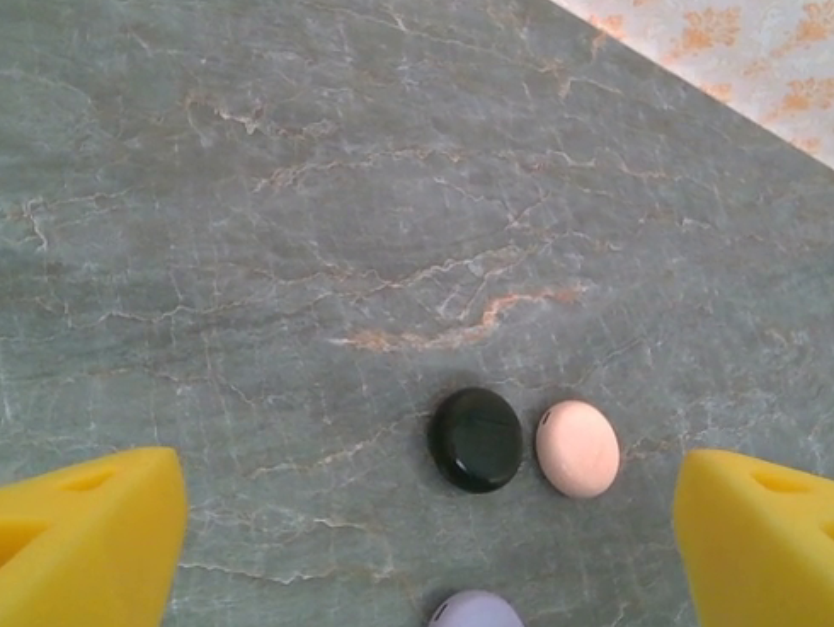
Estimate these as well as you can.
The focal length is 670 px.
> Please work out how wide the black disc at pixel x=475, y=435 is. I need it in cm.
That'd be about 4.7 cm.
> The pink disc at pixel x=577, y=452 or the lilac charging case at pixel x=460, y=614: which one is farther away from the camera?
The farther one is the pink disc.
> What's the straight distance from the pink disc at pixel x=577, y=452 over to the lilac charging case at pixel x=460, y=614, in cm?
Estimated: 10.3 cm.
